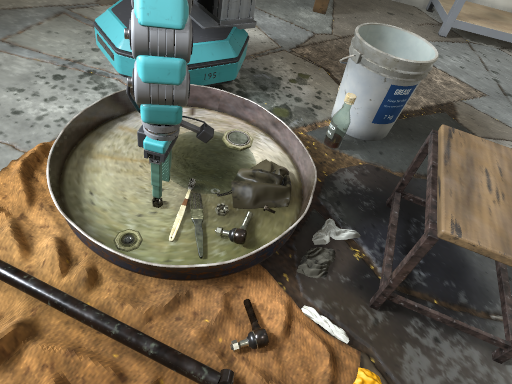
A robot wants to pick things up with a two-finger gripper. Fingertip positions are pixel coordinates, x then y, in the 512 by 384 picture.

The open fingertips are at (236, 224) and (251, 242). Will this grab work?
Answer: Yes

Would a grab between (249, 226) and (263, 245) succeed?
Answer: No

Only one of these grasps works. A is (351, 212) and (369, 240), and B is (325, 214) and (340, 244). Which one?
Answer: B

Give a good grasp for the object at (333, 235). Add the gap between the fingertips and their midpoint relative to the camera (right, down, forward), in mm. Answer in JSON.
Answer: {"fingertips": [[325, 218], [338, 240]], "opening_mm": 67, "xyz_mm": [180, 88, 875]}

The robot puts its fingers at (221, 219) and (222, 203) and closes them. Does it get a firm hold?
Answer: Yes

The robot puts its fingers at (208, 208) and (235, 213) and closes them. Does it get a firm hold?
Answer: Yes

